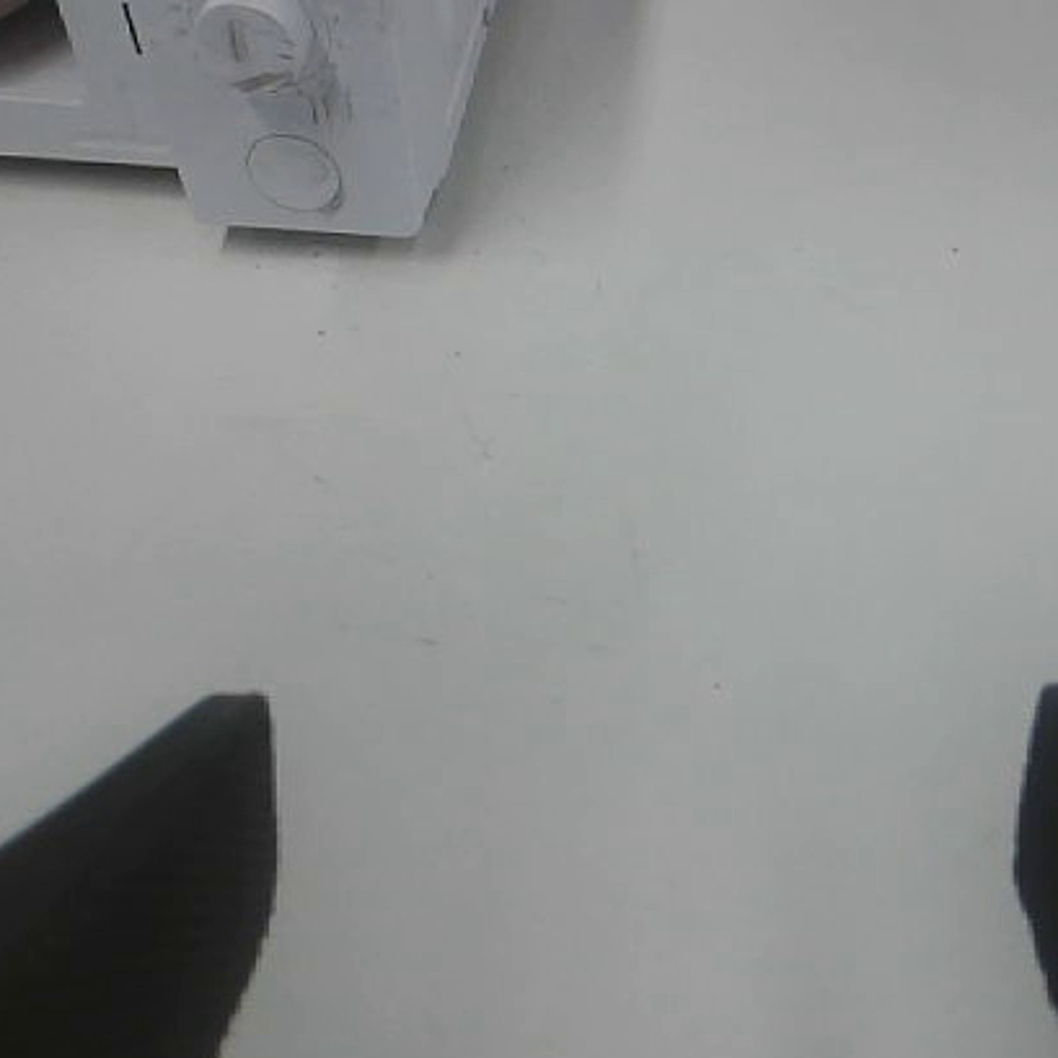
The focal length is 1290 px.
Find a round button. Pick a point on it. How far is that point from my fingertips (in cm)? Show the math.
Where the fingertips would meet: at (650, 781), depth ≈ 12.0 cm
Round button: at (296, 174), depth ≈ 50.7 cm
Ahead = object depth − fingertip depth = 50.7 − 12.0 = 38.7 cm
Right of the fingertips ≈ -13.8 cm
Down from the fingertips ≈ -13.7 cm
Distance = √(ahead² + right² + down²) = √(38.7² + (-13.8)² + (-13.7)²) = 43.3 cm
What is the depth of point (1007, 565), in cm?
44.3
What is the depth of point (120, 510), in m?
0.45
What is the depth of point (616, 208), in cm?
57.0
